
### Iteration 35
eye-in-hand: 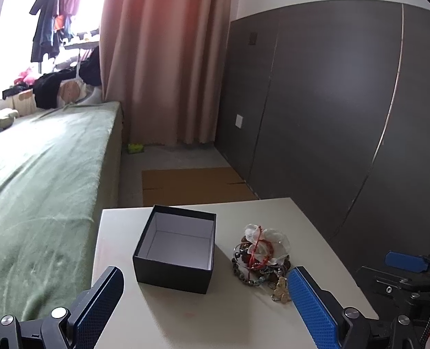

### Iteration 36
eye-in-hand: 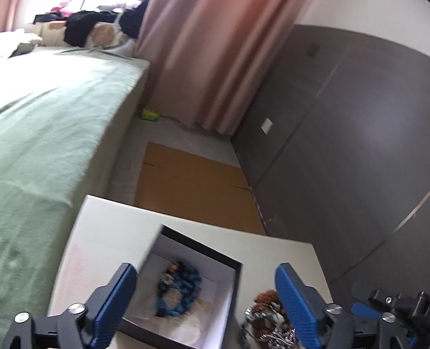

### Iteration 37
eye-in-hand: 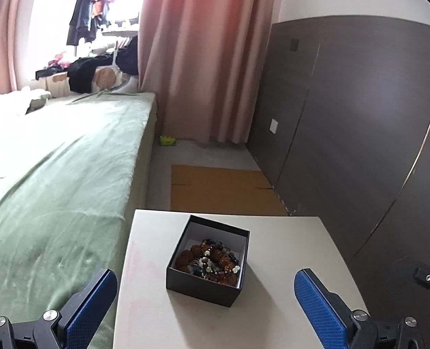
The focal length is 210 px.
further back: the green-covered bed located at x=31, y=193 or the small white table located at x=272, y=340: the green-covered bed
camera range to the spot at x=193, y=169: 1.440 m
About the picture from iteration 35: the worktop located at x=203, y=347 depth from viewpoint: 0.189 m
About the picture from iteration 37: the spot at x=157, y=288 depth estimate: 0.272 m
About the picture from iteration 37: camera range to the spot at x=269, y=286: 0.309 m
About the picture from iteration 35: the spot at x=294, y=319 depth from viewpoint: 0.233 m
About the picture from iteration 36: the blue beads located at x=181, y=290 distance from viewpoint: 0.209 m
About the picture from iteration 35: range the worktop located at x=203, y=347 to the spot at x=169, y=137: 1.613 m
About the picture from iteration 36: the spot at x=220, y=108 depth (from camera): 1.564 m
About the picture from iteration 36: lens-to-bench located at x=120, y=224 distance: 0.259 m
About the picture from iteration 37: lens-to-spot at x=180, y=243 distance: 0.303 m
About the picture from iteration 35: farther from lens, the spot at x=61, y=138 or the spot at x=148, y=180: the spot at x=148, y=180
